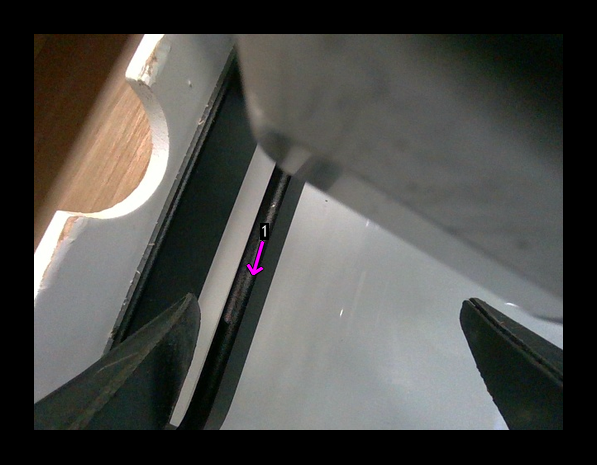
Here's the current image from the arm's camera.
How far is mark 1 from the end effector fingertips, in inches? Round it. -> 1 inch.
